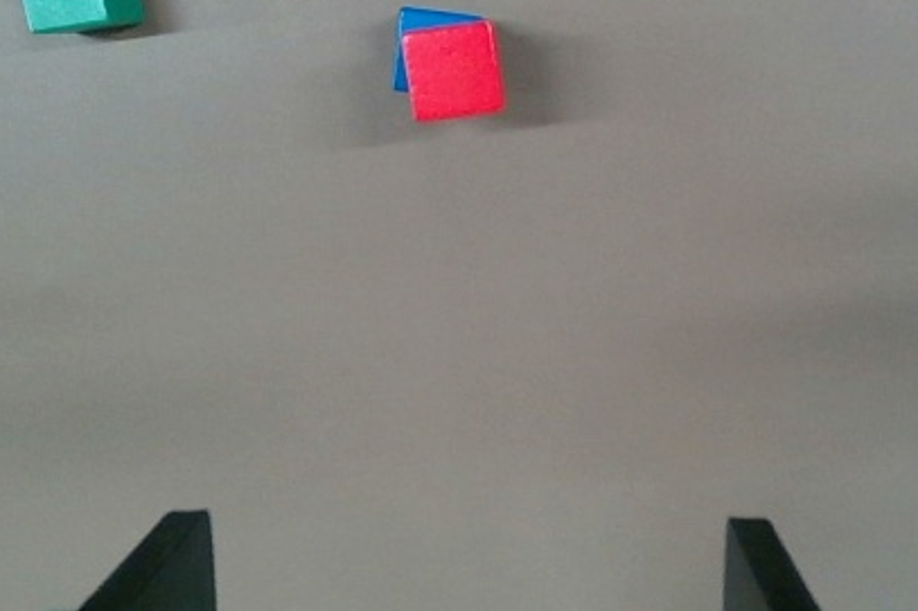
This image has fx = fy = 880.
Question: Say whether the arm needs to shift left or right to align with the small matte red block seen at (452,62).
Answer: left

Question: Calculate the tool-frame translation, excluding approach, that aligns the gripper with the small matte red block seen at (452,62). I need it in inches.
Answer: left by 1.2 in / up by 4.3 in

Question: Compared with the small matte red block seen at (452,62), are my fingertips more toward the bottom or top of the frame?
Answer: bottom

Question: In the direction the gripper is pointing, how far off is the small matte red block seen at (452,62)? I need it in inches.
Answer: 12.5 in

